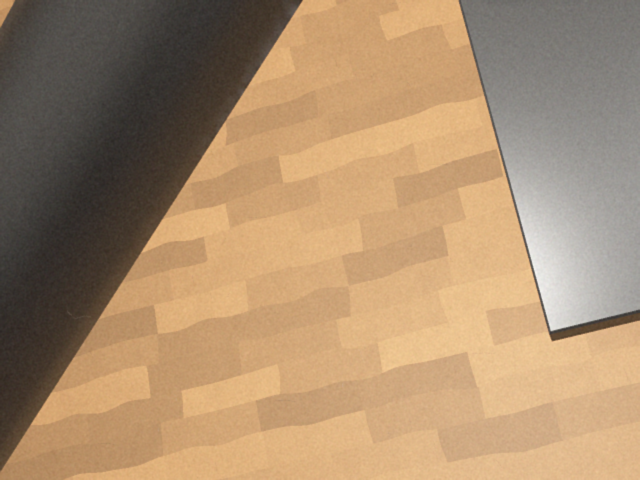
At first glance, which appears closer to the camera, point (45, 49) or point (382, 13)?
point (45, 49)

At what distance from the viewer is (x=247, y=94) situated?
1.643 metres

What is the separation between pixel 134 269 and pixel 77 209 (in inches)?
57.68

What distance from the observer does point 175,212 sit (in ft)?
5.294

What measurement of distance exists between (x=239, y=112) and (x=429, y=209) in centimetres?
40.2

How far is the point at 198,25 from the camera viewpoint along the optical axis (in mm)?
156

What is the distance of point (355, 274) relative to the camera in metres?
1.473

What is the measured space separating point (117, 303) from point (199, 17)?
1.483 metres

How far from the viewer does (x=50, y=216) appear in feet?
0.546

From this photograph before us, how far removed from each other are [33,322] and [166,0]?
6.7cm

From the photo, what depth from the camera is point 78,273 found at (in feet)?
0.575

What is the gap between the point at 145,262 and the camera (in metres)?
1.601

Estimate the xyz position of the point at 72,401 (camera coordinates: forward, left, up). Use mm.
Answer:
(1562, 421, -275)

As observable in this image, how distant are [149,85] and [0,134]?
0.094 ft

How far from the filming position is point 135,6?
15.3 cm

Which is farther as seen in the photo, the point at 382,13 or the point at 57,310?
the point at 382,13

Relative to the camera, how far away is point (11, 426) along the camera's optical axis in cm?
19.2

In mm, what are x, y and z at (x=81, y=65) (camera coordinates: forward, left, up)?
(157, 41, 30)

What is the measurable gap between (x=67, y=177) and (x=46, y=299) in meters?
0.026

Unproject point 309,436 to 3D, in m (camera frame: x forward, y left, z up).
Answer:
(1.414, 0.016, -0.303)

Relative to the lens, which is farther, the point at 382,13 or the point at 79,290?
the point at 382,13
